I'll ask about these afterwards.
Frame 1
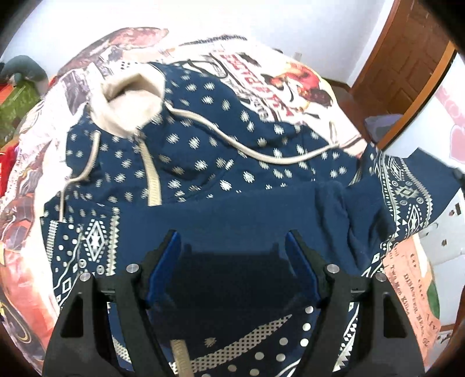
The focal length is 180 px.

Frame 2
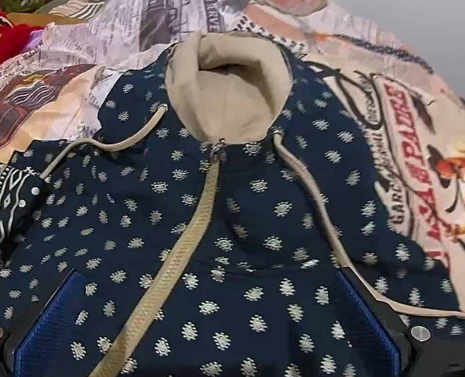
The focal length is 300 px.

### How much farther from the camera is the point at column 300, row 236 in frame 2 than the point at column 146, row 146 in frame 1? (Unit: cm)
3.3 centimeters.

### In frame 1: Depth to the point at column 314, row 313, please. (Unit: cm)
About 12.4 centimeters.

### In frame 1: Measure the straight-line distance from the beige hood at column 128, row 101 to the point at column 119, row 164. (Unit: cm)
About 9.2 centimeters.

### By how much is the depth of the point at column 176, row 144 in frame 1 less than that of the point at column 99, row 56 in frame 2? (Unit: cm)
22.4 centimeters.

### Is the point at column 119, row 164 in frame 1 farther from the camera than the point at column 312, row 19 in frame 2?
No.

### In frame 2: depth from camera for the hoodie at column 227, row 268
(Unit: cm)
About 20.0 centimeters.

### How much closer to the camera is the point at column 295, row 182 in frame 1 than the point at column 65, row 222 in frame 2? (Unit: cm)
5.7 centimeters.

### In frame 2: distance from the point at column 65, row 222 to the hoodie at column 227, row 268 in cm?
About 16.1 centimeters.

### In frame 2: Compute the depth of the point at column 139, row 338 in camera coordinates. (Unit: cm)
About 16.8 centimeters.

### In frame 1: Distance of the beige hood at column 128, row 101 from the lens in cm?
About 19.5 centimeters.

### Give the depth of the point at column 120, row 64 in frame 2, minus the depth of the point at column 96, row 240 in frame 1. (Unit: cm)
23.7 centimeters.

